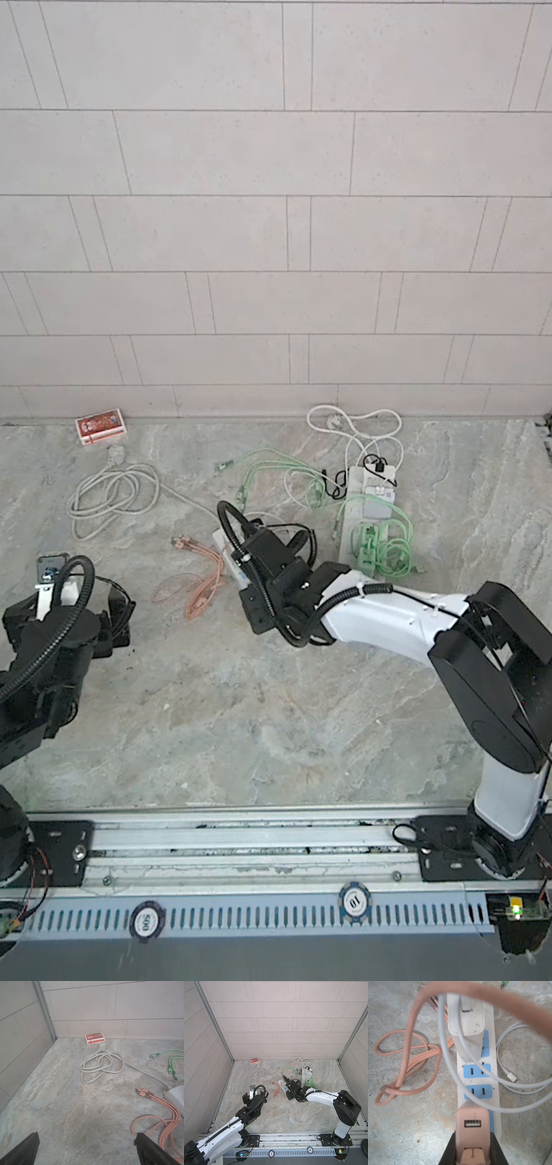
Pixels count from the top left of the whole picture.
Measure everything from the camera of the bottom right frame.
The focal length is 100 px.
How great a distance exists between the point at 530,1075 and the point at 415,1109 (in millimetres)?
177

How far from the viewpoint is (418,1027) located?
7.25 inches

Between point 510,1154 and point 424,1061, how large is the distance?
179 millimetres

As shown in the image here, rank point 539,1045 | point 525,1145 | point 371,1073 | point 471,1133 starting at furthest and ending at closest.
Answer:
point 371,1073 > point 539,1045 > point 525,1145 > point 471,1133

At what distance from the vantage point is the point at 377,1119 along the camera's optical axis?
167 millimetres

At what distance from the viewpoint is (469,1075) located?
4.99 inches

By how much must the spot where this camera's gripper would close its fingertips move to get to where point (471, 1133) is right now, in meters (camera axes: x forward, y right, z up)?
(-0.018, -0.003, 0.016)

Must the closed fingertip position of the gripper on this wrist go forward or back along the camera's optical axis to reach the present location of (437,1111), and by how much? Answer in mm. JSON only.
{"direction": "forward", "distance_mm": 65}

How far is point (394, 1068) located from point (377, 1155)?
11.9 cm

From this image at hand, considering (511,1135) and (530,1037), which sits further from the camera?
(530,1037)

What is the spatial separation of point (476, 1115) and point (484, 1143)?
19 millimetres

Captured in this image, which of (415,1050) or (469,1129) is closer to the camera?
(469,1129)

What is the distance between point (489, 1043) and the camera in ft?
0.427

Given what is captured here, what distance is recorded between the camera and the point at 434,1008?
0.604 ft

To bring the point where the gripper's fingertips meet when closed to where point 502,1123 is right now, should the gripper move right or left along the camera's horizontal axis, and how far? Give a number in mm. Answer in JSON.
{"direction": "right", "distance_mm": 49}

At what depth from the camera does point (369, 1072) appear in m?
0.183

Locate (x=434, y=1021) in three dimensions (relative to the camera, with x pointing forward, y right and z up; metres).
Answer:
(0.182, -0.040, 0.077)

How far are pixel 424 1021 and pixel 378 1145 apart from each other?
18.7 cm

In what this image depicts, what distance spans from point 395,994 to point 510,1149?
0.965ft

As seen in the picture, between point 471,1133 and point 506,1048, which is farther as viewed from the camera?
point 506,1048

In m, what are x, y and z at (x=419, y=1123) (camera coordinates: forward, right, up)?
(0.157, -0.057, -0.069)

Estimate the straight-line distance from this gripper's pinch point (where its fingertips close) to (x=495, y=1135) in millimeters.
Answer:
40

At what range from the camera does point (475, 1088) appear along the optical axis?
0.123 meters

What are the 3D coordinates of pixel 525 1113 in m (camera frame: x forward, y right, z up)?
(0.134, 0.096, -0.054)

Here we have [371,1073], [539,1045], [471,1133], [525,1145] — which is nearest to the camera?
[471,1133]

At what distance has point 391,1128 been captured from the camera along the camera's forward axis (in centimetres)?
16.2

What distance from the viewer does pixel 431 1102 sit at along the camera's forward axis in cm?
15.9
